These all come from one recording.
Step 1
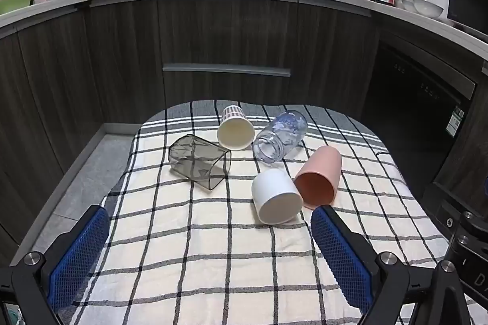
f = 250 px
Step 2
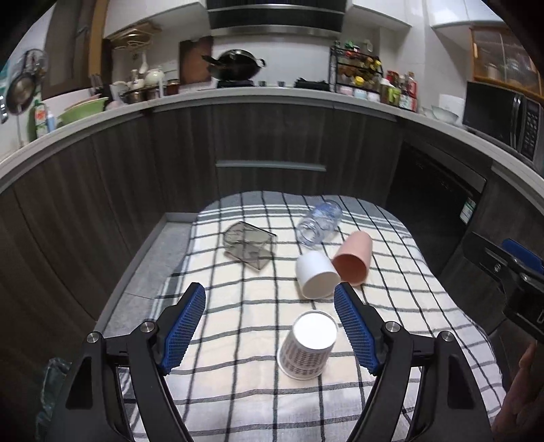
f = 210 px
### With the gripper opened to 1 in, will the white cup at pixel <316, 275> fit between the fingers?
Nope

